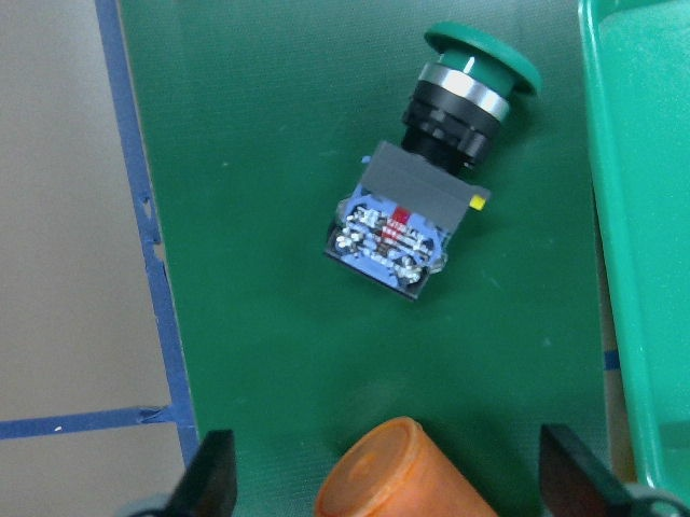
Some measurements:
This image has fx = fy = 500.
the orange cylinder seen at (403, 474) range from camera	152 mm
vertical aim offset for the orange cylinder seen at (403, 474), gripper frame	7 mm down
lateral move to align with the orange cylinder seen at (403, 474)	5 mm to the right
